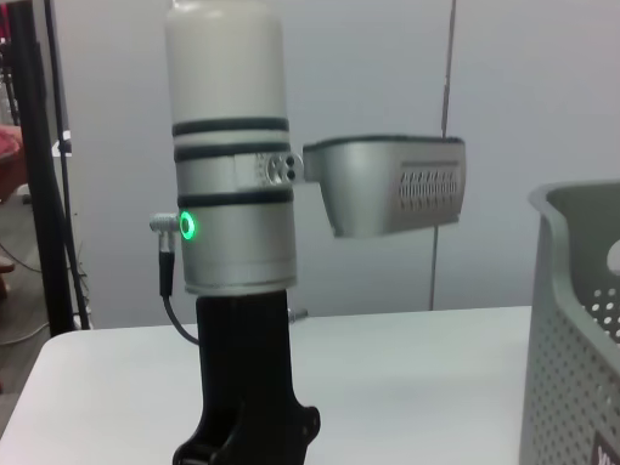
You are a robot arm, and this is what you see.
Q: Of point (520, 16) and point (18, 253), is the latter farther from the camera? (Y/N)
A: Y
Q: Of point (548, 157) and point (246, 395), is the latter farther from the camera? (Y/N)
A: N
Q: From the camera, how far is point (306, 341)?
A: 664 millimeters
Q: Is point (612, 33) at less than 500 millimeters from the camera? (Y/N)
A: N
